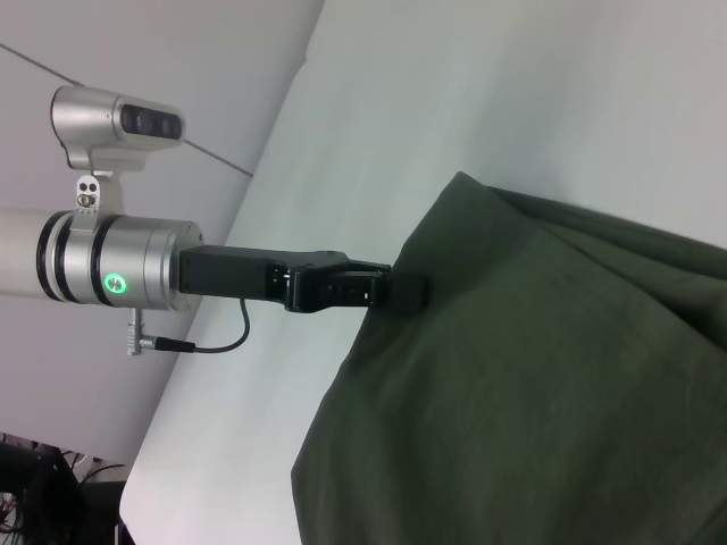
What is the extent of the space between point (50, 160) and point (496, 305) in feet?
1.970

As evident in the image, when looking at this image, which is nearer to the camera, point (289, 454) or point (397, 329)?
point (397, 329)

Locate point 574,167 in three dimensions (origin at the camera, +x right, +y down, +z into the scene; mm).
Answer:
(111, -59, 376)

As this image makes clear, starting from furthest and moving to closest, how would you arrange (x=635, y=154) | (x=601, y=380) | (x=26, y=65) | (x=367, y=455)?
(x=26, y=65) > (x=367, y=455) > (x=635, y=154) > (x=601, y=380)

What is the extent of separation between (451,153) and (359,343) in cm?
14.9

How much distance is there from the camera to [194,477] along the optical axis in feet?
2.124

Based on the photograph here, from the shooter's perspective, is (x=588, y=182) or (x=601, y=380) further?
(x=588, y=182)

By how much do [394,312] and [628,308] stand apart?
0.166m

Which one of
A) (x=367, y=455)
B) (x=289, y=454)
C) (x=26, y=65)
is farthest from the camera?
(x=26, y=65)

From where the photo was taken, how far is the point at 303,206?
0.685 m

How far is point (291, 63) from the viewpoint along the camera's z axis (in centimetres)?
89.2

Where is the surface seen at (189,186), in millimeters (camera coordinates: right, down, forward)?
(-221, -108, 843)

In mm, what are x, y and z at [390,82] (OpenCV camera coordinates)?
(18, -176, 628)

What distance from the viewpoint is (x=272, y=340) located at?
62.4 cm

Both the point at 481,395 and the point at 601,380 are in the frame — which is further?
the point at 481,395

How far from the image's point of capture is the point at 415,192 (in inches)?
20.10

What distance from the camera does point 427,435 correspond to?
377 millimetres

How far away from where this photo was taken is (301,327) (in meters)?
0.582

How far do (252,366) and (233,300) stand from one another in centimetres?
13.3

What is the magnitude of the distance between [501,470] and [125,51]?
681 millimetres

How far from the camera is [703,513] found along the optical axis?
24.6 centimetres

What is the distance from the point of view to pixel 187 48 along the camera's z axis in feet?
2.723

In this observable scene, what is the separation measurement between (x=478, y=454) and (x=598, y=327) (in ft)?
0.283
